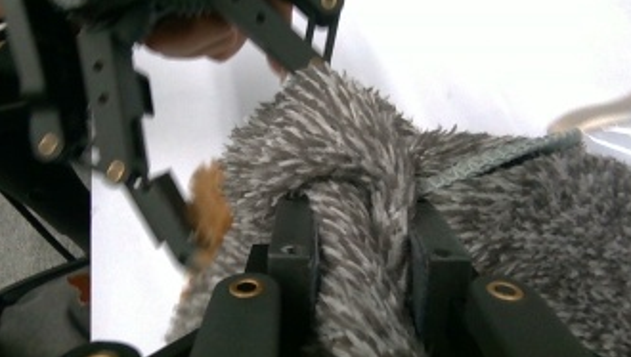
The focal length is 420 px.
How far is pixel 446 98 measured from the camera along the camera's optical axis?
0.902ft

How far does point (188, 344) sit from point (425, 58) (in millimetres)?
272

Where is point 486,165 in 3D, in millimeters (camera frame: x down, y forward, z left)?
(-3, 93, -38)

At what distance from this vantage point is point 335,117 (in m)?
0.098

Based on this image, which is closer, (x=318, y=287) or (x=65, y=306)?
(x=318, y=287)

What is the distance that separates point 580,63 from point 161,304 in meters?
0.302

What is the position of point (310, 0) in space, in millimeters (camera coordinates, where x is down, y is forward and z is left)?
(-59, 139, 2)

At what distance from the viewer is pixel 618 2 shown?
28.8cm

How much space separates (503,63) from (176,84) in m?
0.237

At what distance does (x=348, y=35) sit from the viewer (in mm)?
316

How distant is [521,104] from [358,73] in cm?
10.8

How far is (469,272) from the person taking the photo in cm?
7.1

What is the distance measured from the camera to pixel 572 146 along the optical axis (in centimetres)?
10.2

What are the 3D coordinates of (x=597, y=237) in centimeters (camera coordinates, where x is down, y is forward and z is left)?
(1.4, 9.6, -6.5)

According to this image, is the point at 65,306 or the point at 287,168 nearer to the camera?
the point at 287,168

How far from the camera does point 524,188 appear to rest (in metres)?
0.094

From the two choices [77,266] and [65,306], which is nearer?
[65,306]

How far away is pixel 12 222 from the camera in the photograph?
111.8 cm

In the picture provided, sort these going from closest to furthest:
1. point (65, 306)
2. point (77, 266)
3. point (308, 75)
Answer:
point (308, 75)
point (65, 306)
point (77, 266)

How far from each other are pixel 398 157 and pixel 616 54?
26.0 cm

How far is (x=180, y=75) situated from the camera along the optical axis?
0.326 metres

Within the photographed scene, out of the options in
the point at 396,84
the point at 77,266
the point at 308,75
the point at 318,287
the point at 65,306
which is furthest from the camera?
the point at 77,266
